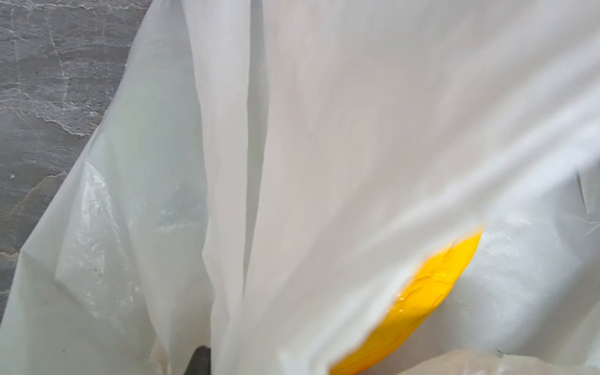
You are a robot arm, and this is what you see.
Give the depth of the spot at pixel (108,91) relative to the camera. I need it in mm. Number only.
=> 156
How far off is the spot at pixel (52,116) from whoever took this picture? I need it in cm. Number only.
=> 14.6
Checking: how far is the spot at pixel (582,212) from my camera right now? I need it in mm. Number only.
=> 195
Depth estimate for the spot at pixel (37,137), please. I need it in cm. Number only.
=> 14.2
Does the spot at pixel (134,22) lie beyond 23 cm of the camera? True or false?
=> false
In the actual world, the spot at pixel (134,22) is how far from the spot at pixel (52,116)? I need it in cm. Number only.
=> 5.9
